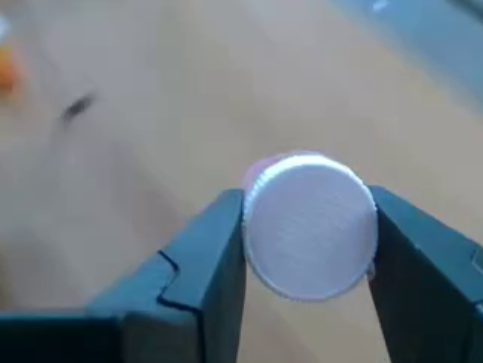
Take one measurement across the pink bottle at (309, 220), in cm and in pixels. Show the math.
Physical size ~ 2.8 cm
Edges: (309, 152), (309, 300)
Size in the image = 300 - 152 = 148 px
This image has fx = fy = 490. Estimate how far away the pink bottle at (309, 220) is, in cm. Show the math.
Depth = focal length * physical size / size in the image = 490 * 2.8 / 148 = 9.3 cm
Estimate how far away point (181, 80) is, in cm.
52.5
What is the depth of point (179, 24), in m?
0.57
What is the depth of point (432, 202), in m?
0.45
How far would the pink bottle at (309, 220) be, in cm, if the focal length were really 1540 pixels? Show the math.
Depth = focal length * physical size / size in the image = 1540 * 2.8 / 148 = 29.1 cm
